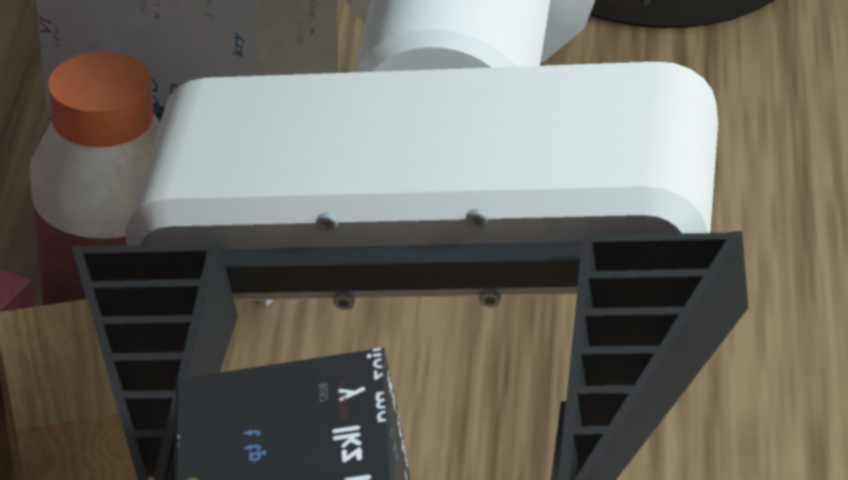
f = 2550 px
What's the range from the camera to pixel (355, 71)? 61 centimetres
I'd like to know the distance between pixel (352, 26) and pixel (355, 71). 34 centimetres
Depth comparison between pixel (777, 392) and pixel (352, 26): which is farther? pixel (352, 26)
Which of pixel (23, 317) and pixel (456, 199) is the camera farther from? pixel (23, 317)
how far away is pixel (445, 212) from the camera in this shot 57 centimetres
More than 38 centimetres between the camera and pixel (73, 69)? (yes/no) yes
